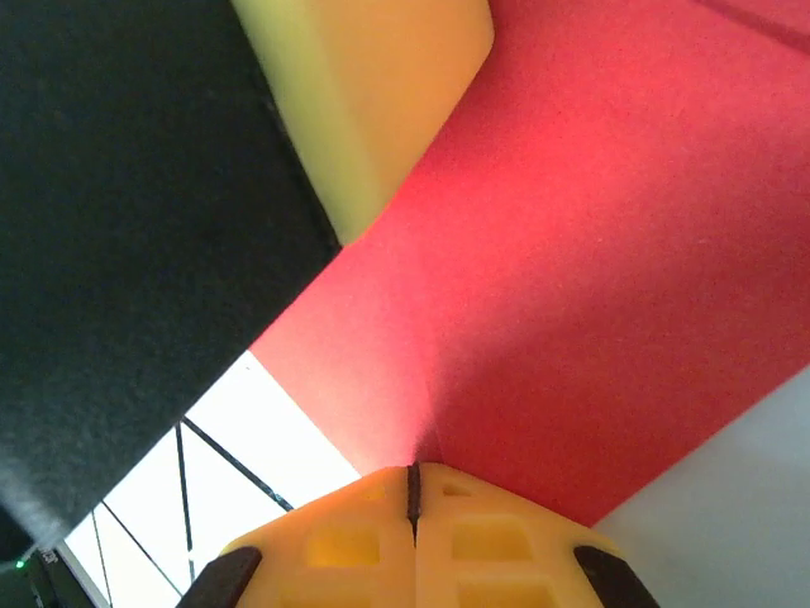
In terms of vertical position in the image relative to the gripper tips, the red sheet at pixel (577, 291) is further up.
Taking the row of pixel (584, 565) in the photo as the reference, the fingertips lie above it.
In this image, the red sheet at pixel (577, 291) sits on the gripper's right.
